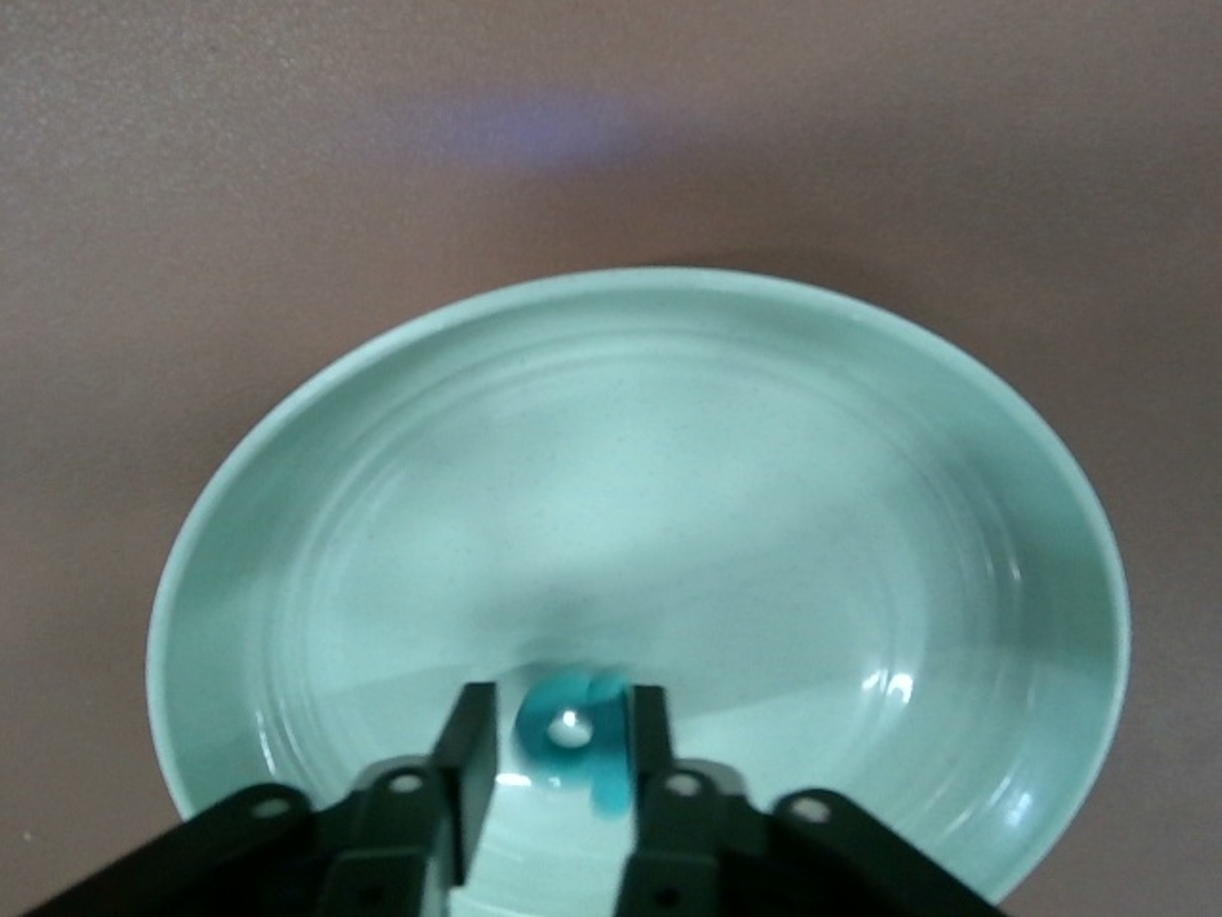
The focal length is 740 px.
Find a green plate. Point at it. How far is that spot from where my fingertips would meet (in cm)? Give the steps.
Where the fingertips would meet: pixel (566, 730), depth ≈ 16.4 cm
Green plate: pixel (860, 497), depth ≈ 15.6 cm
Forward = object depth − fingertip depth = 15.6 − 16.4 = -0.8 cm
Right of the fingertips ≈ 6.2 cm
Down from the fingertips ≈ -5.2 cm
Distance = √(forward² + right² + down²) = √((-0.8)² + 6.2² + (-5.2)²) = 8.1 cm
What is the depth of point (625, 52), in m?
0.125
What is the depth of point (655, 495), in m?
0.155
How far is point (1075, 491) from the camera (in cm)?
13.3
